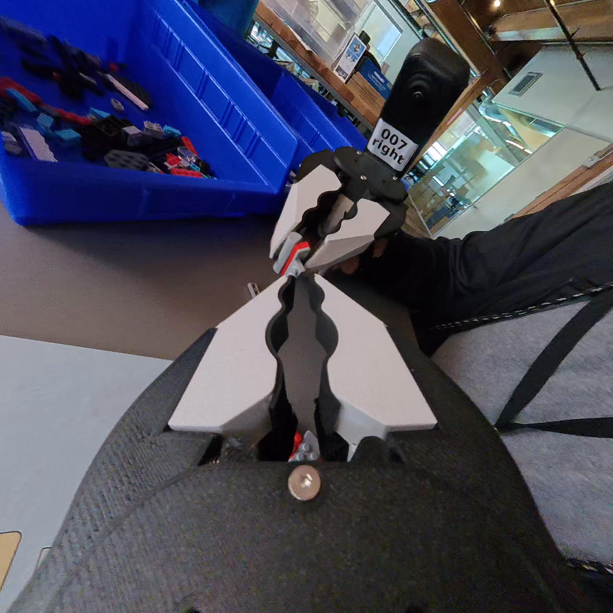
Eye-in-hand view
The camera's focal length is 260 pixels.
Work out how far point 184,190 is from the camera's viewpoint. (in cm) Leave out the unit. 19.1
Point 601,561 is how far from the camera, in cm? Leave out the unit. 18.1
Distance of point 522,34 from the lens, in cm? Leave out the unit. 420.3
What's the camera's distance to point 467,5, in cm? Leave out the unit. 461.1
